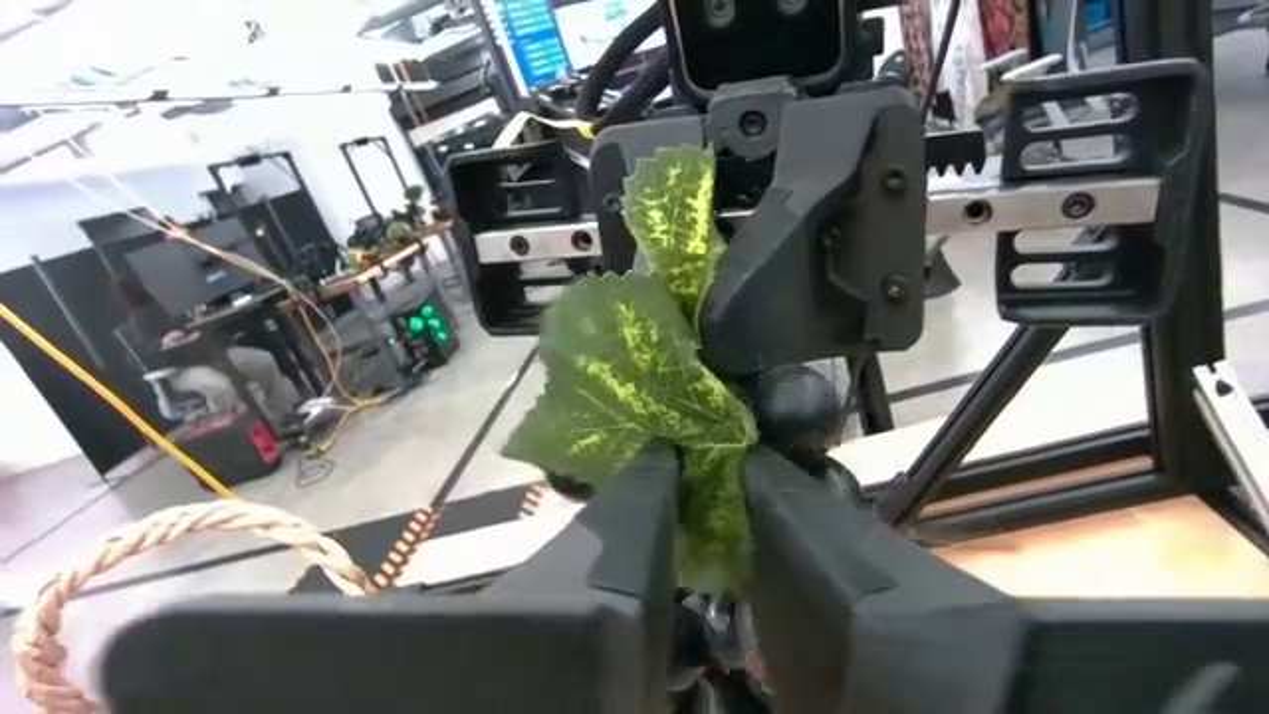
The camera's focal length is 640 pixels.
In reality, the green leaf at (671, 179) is 14mm wide.
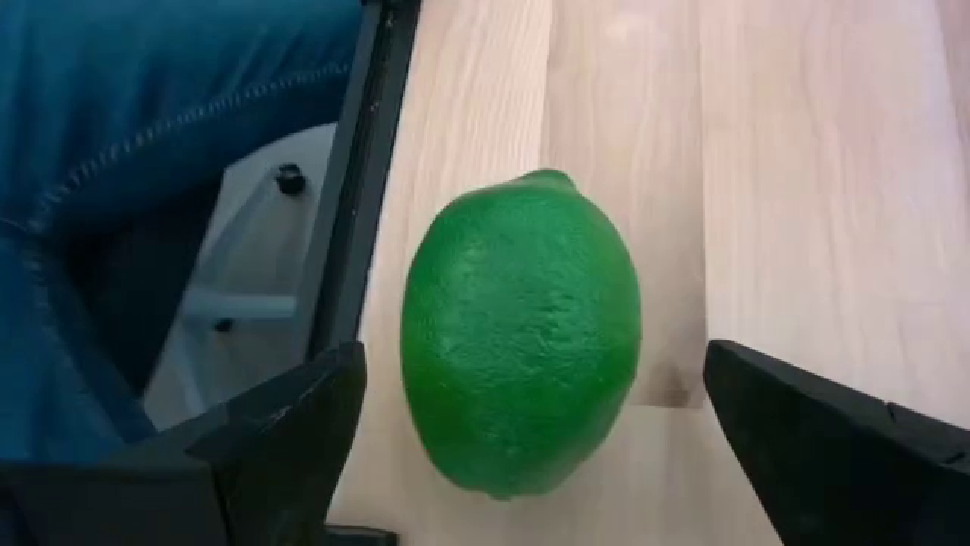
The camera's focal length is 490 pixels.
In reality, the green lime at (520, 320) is 46mm wide.
